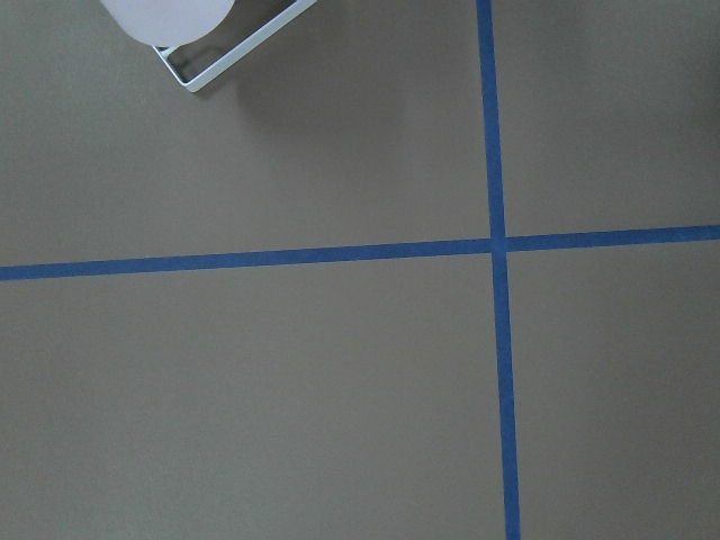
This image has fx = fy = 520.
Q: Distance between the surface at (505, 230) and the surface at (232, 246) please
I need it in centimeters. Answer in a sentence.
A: Going straight from the surface at (505, 230) to the surface at (232, 246) covers 18.9 centimeters.
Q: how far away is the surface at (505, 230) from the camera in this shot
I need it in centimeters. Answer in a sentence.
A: The distance from the camera to the surface at (505, 230) is 35.5 centimeters.
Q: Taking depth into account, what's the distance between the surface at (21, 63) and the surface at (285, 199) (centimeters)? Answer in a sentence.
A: Measured in 3D, the distance from the surface at (21, 63) to the surface at (285, 199) is 21.7 centimeters.
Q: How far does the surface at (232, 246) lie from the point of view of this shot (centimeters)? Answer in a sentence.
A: The surface at (232, 246) sits 36.7 centimeters from the camera.
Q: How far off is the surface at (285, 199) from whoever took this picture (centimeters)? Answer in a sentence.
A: Along the camera's viewing axis, the surface at (285, 199) is 36.4 centimeters out.
